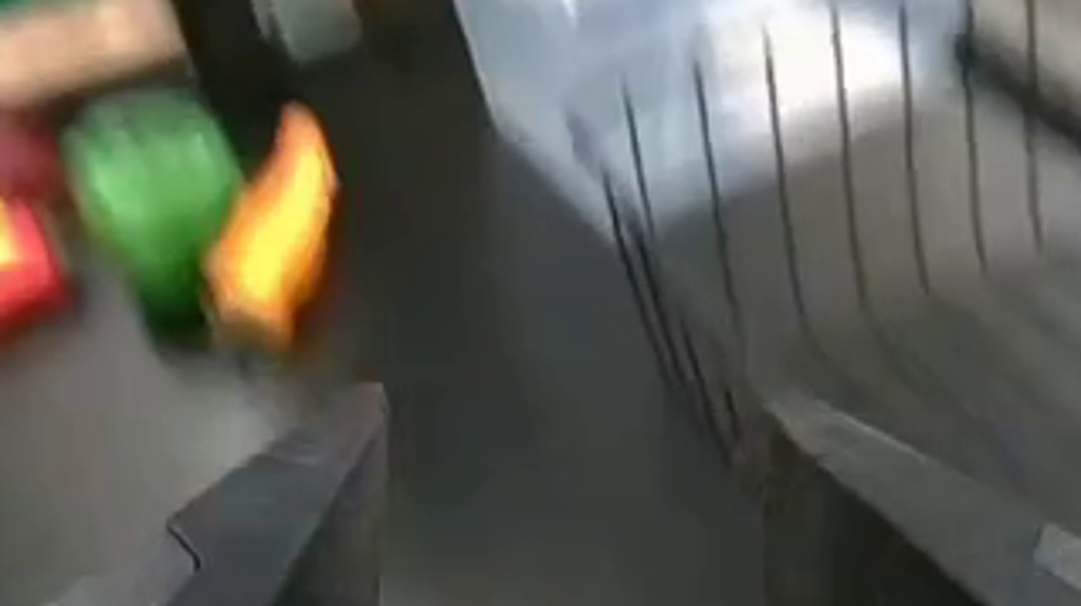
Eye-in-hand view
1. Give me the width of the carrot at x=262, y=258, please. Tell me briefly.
Approximately 44mm.
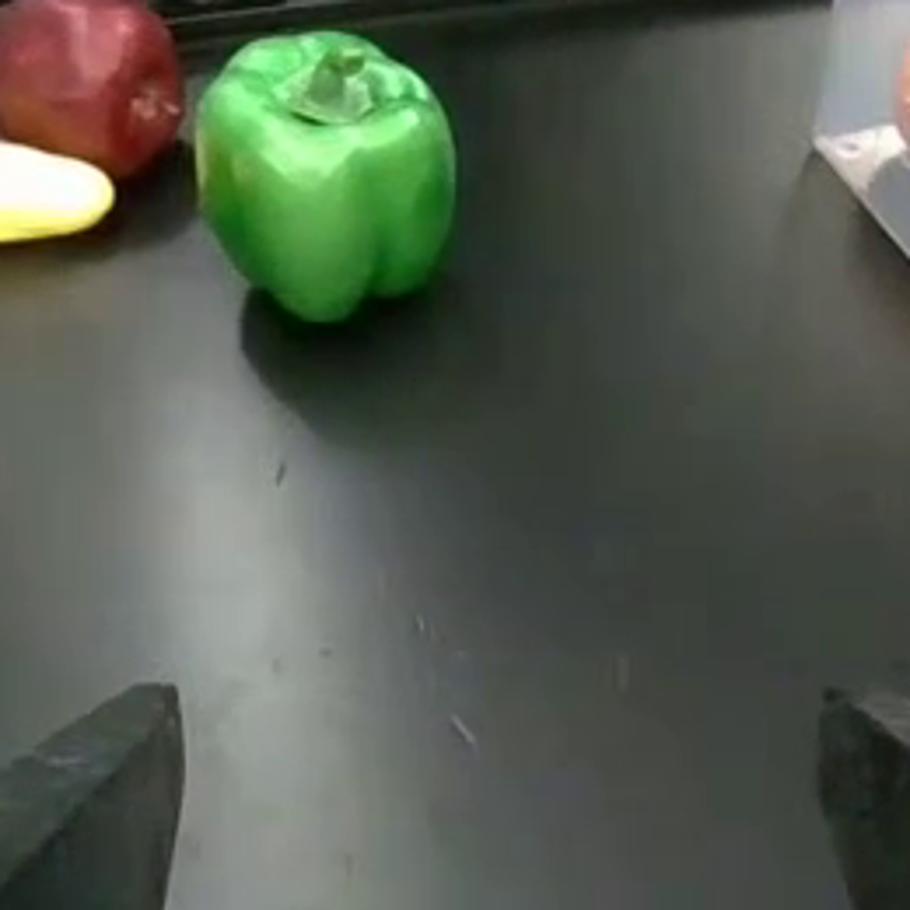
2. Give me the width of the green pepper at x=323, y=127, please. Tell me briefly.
Approximately 78mm.
